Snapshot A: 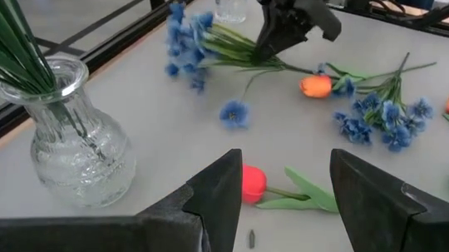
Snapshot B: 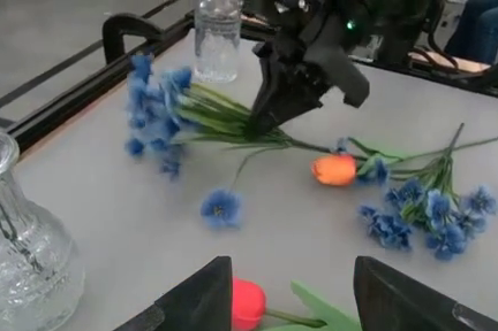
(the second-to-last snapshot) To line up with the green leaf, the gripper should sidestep right.
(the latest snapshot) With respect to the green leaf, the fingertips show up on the left side of the frame.
